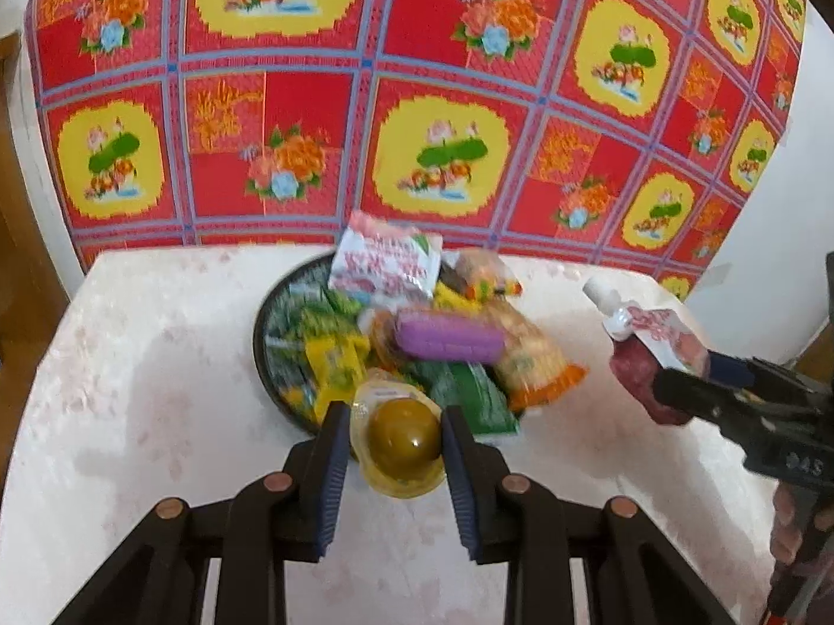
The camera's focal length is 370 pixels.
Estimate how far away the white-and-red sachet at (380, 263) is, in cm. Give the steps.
Physical span ≈ 7.0 cm
Edge pixels: (336, 250), (437, 281)
Apparent span = √((437 − 336)² + (281 − 250)²) = 106 px
Depth = focal length × physical span / apparent span = 370 × 7.0 / 106 = 24.4 cm
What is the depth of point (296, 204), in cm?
29.4
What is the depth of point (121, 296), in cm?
22.3
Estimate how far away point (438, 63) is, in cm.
22.1
